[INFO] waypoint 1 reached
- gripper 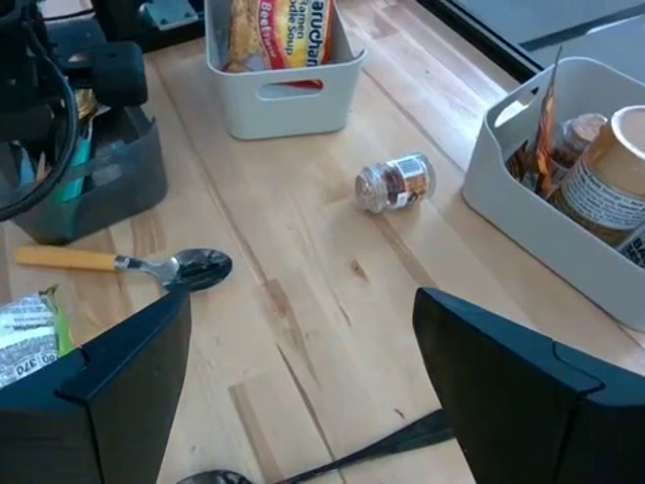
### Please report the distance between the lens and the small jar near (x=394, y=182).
35.1 centimetres.

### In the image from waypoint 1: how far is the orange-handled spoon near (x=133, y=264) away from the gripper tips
Distance is 26.9 centimetres.

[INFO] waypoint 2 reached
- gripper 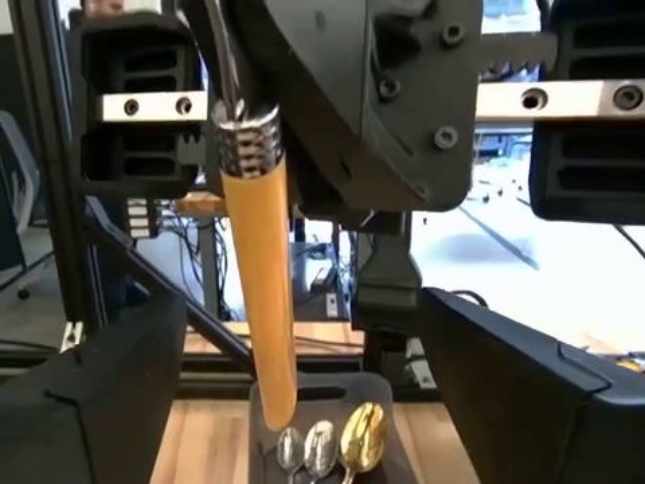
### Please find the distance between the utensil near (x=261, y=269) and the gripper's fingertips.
About 3.4 centimetres straight-line.

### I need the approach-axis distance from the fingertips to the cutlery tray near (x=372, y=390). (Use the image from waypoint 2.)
Close to 27.5 centimetres.

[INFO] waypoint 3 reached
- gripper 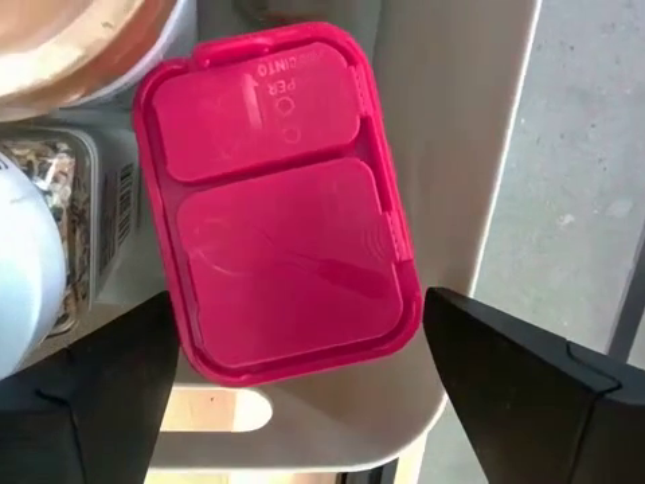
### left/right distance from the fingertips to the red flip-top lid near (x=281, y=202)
From here, 0.9 centimetres to the left.

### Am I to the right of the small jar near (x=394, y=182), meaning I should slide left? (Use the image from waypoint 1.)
No

